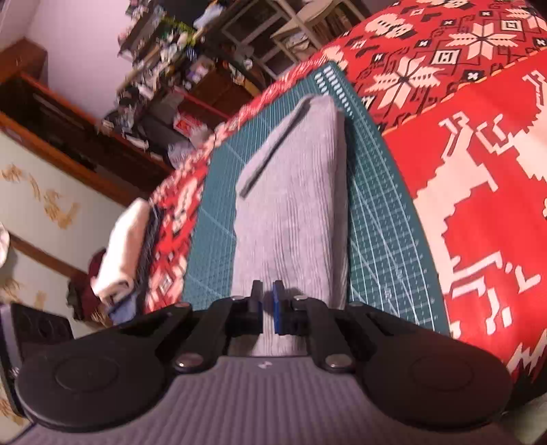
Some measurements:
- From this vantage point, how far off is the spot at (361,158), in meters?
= 0.211
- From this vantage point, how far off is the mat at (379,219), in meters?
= 0.173
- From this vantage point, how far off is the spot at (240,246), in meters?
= 0.229
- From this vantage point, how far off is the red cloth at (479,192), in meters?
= 0.121
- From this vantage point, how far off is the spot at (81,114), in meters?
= 1.739
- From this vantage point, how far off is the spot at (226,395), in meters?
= 0.044
